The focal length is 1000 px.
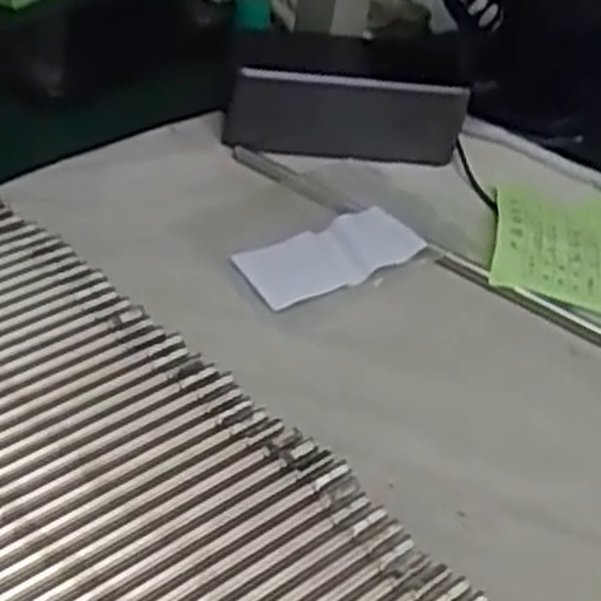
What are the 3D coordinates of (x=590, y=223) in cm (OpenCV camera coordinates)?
(15.0, -3.9, 55.1)

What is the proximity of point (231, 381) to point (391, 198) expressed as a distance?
6.97 inches

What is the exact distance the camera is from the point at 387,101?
568mm

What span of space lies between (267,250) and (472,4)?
252 millimetres

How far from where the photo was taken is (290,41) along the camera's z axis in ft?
1.969

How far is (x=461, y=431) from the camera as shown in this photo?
0.417 m

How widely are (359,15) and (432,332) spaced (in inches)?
9.26

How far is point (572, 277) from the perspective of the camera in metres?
0.512

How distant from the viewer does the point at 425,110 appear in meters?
0.575

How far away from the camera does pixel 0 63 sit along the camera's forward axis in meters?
0.610

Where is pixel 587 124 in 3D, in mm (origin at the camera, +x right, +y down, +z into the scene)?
(171, -105, 643)

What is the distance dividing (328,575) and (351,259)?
0.192m

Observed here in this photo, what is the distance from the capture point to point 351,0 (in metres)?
0.595

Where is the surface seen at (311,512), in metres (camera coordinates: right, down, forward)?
(0.004, 0.079, 0.368)

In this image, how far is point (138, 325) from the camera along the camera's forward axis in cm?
43.7

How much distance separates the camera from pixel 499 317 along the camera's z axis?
0.485 m
